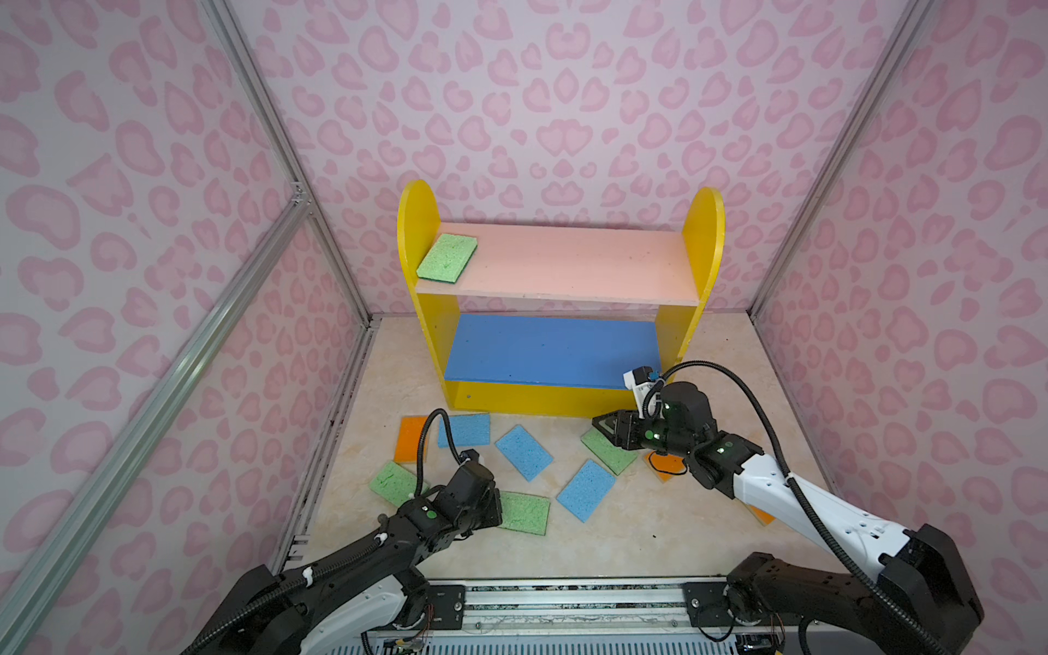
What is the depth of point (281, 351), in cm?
89.8
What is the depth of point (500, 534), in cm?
83.0
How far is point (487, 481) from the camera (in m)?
0.680
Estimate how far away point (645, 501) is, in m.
0.877
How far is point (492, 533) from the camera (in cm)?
83.8
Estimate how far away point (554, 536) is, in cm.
83.3
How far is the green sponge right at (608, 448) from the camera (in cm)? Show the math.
Physical size ≈ 12.0 cm
Endpoints: (587, 430), (628, 466)
Size in pixels = √((628 − 587)² + (466 − 430)²) = 55 px
Focal length ≈ 410 px
Depth = focal length × physical size / size in pixels = 410 × 12.0 / 55 = 89.5 cm
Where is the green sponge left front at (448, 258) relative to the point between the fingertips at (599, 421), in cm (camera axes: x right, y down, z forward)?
-28.0, -30.3, -7.4
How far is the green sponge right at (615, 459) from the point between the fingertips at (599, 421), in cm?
16.5
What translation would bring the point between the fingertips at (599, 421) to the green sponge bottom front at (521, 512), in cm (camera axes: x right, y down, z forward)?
-15.5, 19.6, 4.2
